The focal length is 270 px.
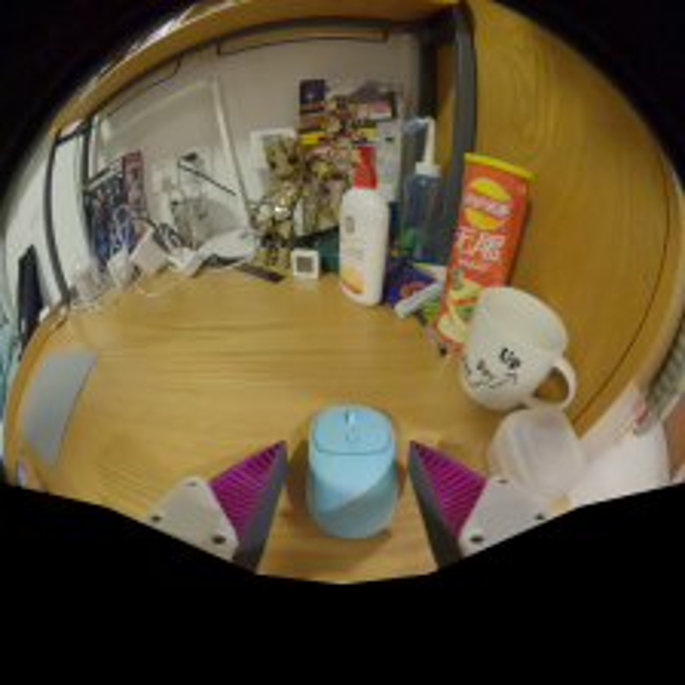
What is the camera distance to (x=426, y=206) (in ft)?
1.205

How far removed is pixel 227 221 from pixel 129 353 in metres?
0.389

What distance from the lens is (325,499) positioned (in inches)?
5.91

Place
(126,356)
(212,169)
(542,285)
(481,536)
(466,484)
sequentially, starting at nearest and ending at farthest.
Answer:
(481,536) → (466,484) → (542,285) → (126,356) → (212,169)

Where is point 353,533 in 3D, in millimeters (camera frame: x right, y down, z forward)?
(6, 122, 138)

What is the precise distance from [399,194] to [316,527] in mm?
514

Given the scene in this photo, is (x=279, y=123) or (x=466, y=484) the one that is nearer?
(x=466, y=484)

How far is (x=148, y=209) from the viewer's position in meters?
0.471

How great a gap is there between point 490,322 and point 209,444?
25.6 centimetres

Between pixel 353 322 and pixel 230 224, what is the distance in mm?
427

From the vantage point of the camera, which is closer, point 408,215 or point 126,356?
point 126,356

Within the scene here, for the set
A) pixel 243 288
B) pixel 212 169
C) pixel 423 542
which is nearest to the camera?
pixel 423 542

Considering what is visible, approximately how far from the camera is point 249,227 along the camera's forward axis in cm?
48.0

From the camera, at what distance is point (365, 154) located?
0.240m

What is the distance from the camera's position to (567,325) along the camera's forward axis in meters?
0.182

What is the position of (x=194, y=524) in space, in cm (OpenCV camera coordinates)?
(-5.2, 6.4, 6.5)

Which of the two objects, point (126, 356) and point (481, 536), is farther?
point (126, 356)

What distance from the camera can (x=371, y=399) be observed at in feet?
0.795

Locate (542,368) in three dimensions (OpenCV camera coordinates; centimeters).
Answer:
(16.4, 2.2, 17.3)

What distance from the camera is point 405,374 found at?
0.870 feet

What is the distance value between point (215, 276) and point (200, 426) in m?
0.301

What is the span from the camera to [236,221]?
53.8 cm

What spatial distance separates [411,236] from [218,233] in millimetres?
426
